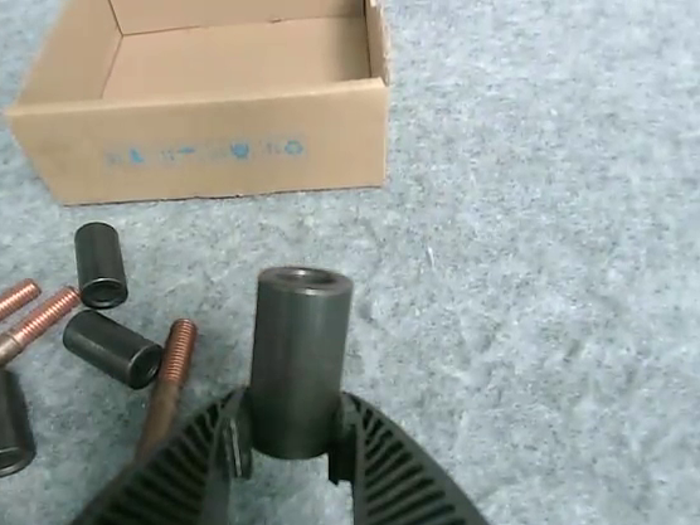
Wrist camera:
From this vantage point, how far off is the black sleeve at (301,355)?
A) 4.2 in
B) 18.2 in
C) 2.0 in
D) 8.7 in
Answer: A
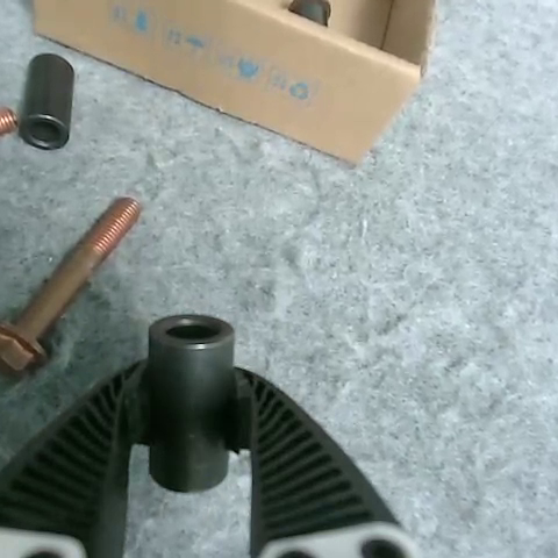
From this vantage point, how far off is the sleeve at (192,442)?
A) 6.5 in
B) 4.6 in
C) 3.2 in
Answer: B
